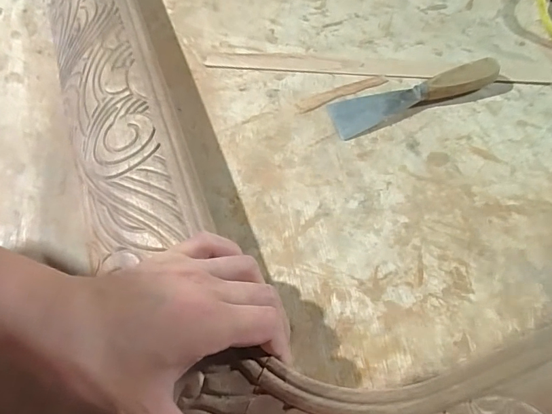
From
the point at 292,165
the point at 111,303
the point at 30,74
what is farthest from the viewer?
the point at 30,74

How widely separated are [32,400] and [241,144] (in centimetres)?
25.5

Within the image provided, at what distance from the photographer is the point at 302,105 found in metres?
0.414

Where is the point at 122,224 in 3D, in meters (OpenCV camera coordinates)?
(-0.115, 0.013, 0.320)

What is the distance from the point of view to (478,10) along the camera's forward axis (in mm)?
477

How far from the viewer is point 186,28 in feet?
1.609

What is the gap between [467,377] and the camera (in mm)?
233

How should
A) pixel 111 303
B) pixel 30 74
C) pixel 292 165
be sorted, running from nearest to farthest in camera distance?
pixel 111 303 → pixel 292 165 → pixel 30 74

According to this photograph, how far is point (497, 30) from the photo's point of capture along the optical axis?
45.7cm

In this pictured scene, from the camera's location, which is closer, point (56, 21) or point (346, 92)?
point (346, 92)

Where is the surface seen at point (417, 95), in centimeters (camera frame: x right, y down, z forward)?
(13.5, -10.7, 39.6)

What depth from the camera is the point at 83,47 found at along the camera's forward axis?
432 millimetres

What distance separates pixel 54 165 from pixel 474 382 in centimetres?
38.3

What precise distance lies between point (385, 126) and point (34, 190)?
0.326m

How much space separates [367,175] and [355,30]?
7.88 inches

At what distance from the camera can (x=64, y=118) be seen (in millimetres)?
420

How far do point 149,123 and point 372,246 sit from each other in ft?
0.694

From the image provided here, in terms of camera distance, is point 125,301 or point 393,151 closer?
point 125,301

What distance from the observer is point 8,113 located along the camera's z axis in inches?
17.36

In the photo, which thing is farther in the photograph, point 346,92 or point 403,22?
point 403,22

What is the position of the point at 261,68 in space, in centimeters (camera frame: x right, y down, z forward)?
(-1.4, -14.5, 44.4)

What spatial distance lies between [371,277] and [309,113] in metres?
0.178

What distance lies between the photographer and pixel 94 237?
330 mm
